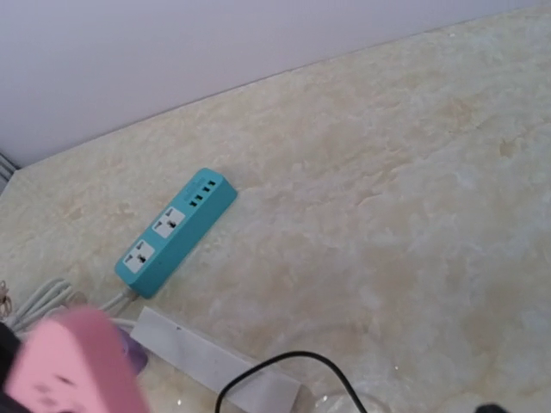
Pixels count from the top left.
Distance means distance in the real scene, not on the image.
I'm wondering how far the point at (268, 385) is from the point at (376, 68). Approximately 16.1 inches.
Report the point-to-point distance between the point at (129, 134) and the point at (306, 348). Approximately 20.7 inches.
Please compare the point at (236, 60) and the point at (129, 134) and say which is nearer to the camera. The point at (236, 60).
